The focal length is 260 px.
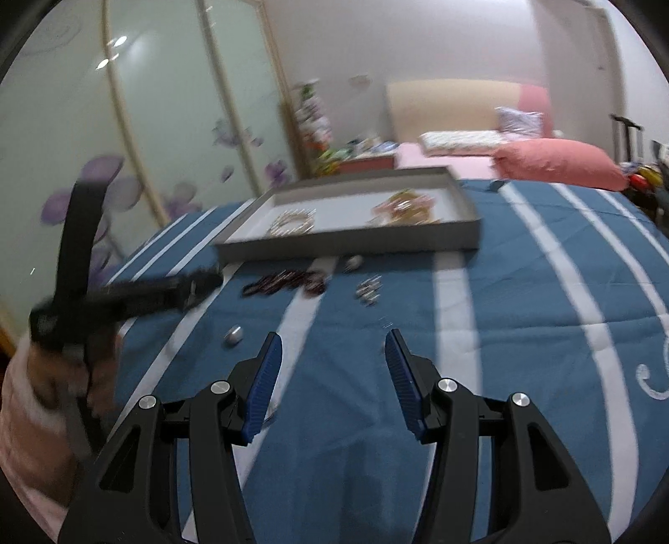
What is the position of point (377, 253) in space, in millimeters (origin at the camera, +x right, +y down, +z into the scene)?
(45, -19, 266)

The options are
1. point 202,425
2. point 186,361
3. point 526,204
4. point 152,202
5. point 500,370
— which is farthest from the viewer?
point 152,202

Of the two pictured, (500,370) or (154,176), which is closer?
(500,370)

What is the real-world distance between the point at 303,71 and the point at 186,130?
134.9 centimetres

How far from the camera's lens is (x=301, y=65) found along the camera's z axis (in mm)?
1721

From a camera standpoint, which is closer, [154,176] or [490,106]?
[154,176]

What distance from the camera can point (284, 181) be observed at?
196.3cm

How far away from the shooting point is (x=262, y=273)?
0.29 m

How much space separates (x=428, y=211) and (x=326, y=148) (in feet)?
6.61

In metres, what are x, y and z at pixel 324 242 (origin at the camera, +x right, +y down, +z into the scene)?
(-0.010, -0.031, 0.270)

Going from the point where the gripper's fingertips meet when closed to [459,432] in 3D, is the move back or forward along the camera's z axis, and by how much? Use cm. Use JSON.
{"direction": "back", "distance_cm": 7.6}

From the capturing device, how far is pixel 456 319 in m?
0.18

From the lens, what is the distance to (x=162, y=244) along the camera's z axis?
19.57 inches

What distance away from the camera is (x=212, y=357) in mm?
199

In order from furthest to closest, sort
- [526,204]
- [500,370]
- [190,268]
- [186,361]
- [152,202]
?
[152,202] > [190,268] > [526,204] > [186,361] > [500,370]

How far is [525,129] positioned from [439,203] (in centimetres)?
200.0

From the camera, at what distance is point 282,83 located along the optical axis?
1.82m

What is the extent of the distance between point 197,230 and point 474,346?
0.53m

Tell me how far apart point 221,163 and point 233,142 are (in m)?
0.20

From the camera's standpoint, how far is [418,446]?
0.11 m

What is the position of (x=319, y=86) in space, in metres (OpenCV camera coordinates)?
(-0.126, -1.604, 1.824)

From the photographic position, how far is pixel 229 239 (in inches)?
13.69

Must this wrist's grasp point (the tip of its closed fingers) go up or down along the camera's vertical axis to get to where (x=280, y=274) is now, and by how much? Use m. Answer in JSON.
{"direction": "up", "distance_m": 0.033}

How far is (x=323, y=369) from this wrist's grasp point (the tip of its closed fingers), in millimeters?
53

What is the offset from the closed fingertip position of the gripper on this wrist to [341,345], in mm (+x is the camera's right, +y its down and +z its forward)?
(5, 18, 55)

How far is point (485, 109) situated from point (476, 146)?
1.759ft

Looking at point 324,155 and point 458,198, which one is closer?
point 458,198
